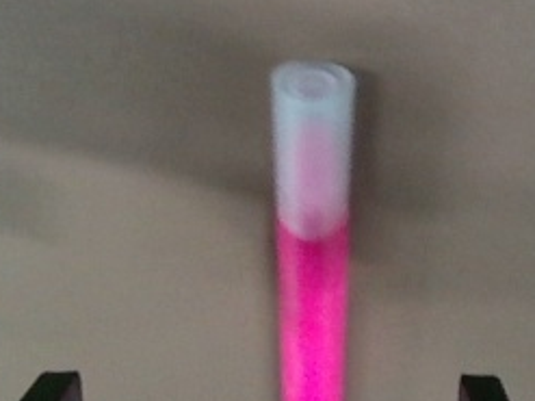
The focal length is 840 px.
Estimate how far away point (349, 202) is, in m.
0.187
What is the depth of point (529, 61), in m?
0.160
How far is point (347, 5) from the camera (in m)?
0.156
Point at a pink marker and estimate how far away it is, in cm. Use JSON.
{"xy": [310, 94], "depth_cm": 16.2}
